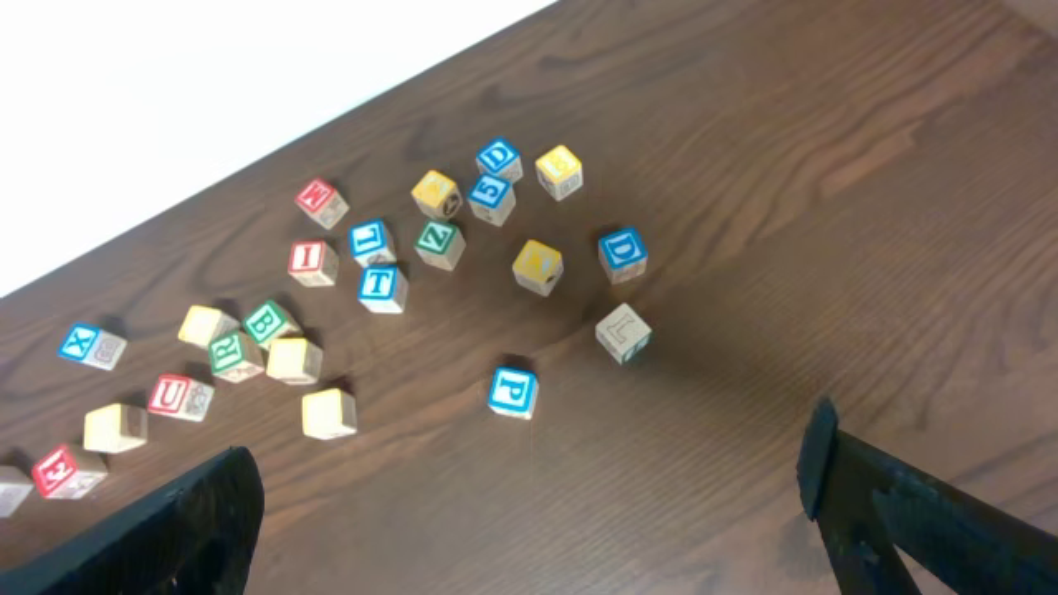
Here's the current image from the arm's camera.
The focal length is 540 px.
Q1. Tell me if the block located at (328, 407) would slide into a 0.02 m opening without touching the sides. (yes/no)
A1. No

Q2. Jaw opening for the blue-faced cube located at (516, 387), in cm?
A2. About 3.3 cm

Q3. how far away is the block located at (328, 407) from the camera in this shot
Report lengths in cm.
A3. About 40.6 cm

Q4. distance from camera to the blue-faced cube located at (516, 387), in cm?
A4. About 39.3 cm

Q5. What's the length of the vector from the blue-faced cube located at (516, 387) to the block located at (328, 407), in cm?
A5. About 14.5 cm

